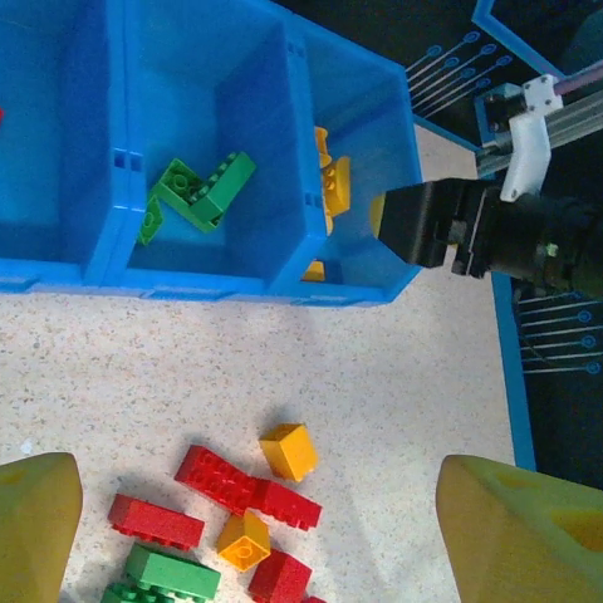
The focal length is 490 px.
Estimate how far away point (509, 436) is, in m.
0.688
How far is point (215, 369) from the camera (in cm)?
43.6
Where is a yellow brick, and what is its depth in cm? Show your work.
Location: (243, 545)
Edge pixels: (230, 562), (261, 520)
Size in the image = sqrt((261 - 230)**2 + (562 - 520)**2) = 52 px
Actual size ~ 4.0 cm
Distance = focal length * actual size / size in the image = 490 * 4.0 / 52 = 37.7 cm
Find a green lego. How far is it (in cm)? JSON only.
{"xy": [162, 572], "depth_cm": 34.3}
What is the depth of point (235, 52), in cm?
44.1
